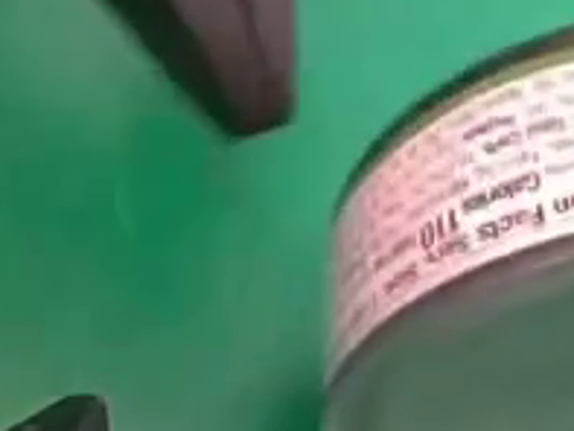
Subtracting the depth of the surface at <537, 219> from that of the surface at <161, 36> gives 4 cm.
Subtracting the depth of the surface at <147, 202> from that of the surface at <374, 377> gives -6 cm.
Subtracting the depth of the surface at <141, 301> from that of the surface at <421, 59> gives 6 cm.
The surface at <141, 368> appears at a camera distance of 15 cm.
